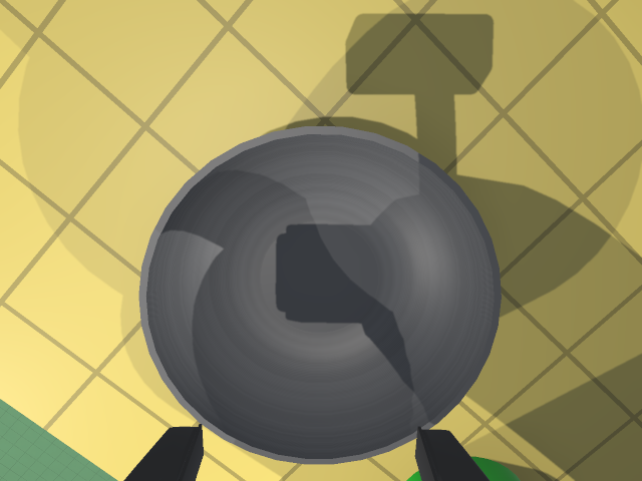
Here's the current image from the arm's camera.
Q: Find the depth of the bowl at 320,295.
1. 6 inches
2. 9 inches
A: 2. 9 inches
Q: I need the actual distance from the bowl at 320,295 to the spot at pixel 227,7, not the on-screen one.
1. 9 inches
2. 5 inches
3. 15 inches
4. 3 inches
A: 2. 5 inches
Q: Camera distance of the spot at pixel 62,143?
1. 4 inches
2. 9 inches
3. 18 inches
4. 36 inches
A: 2. 9 inches
